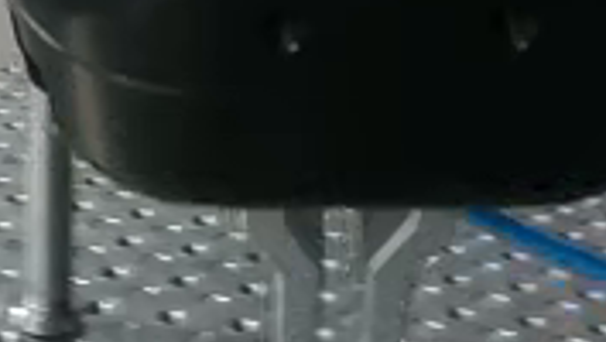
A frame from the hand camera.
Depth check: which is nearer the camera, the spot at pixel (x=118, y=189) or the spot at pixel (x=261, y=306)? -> spot at pixel (x=261, y=306)
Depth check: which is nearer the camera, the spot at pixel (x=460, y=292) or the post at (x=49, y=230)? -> post at (x=49, y=230)
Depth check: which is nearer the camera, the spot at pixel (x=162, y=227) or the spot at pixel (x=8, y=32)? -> spot at pixel (x=162, y=227)
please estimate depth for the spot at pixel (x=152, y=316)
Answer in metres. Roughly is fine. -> 0.28
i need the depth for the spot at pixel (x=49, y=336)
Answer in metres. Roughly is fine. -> 0.26
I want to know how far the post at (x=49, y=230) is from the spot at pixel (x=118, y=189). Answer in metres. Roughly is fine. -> 0.09
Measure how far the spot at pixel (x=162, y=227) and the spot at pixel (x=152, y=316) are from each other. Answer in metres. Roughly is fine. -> 0.05
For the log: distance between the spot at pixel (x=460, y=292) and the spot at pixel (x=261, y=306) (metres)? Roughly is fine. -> 0.06
